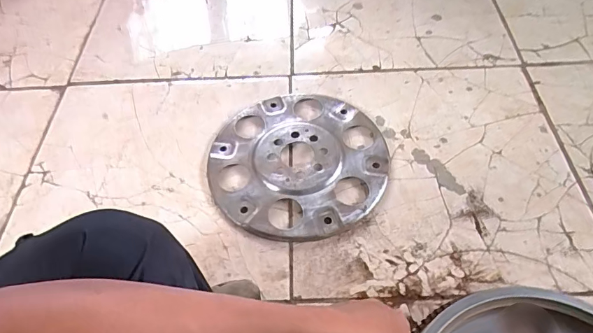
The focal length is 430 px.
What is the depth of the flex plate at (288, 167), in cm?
64.2
